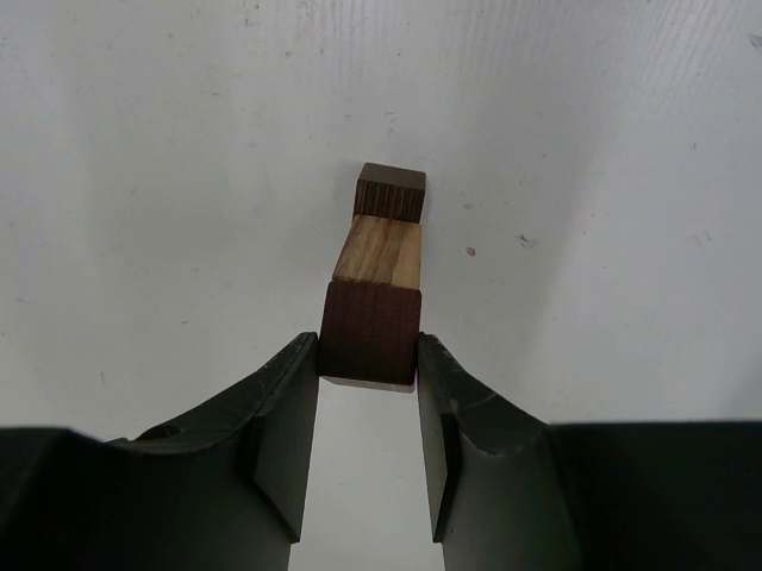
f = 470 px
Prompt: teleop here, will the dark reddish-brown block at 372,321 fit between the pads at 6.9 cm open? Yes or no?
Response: yes

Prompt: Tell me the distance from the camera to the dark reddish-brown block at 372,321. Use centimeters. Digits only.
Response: 14.1

